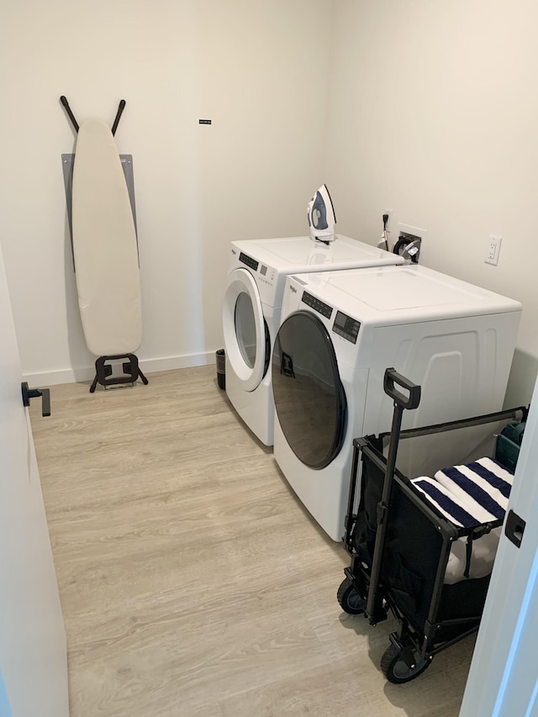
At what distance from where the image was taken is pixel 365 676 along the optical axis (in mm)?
1527

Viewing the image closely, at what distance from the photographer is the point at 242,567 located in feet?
6.17

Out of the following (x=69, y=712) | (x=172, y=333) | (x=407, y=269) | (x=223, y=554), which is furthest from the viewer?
(x=172, y=333)

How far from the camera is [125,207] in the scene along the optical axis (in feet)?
9.20

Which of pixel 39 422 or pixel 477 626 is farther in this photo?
pixel 39 422

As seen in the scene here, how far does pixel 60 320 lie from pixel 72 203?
661 millimetres

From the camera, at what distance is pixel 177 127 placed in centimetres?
289

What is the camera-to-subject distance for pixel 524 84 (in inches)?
74.8

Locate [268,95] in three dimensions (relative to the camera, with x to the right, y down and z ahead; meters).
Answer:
(0.00, -1.48, 3.02)

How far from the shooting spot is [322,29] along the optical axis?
2982 mm

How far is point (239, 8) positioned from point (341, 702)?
3.08 meters

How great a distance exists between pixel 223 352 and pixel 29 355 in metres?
1.08

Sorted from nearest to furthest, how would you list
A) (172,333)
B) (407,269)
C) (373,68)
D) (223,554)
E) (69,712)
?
(69,712)
(223,554)
(407,269)
(373,68)
(172,333)

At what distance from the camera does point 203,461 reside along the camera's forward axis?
2453 millimetres

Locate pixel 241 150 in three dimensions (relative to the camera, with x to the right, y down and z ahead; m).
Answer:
(-0.16, -1.19, 3.07)

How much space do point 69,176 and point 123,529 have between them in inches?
70.5

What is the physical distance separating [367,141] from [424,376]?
5.16 ft

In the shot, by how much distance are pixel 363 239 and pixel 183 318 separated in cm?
117

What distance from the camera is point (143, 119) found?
111 inches

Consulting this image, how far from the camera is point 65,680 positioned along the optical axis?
140 centimetres

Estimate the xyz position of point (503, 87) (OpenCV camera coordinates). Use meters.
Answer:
(0.87, -1.00, 1.99)

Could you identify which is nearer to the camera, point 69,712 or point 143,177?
point 69,712

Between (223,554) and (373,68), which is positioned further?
(373,68)
